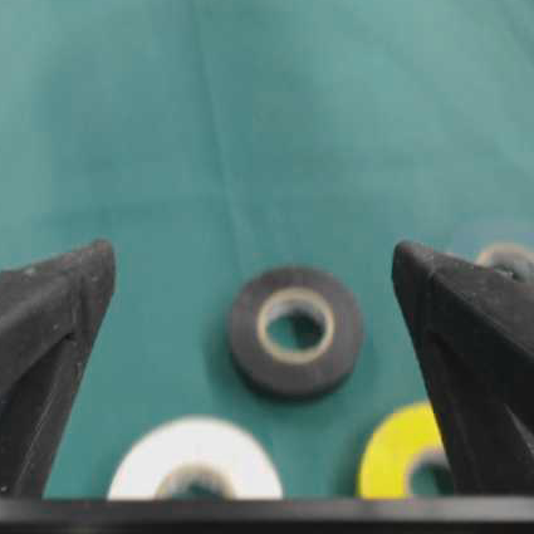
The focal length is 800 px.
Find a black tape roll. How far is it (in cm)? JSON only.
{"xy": [284, 292], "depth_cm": 40.8}
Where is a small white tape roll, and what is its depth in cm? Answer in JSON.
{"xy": [204, 451], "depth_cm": 36.3}
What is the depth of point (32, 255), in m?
0.438
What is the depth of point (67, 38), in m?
0.529
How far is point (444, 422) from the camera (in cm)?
13.9
